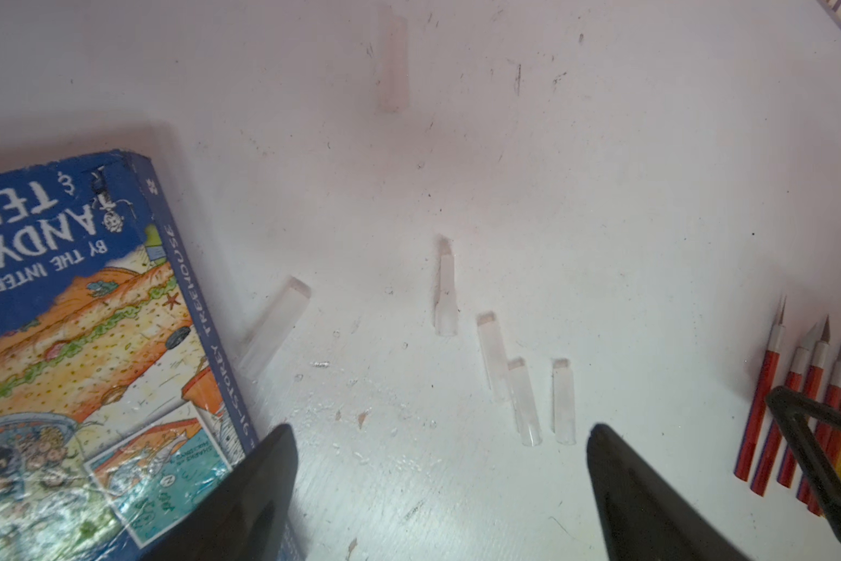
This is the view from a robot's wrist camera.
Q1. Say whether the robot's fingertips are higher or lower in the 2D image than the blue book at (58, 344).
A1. lower

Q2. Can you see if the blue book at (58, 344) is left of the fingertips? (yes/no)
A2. yes

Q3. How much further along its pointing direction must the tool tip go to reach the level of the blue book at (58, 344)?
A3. 3.7cm

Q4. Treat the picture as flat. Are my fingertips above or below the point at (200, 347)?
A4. below

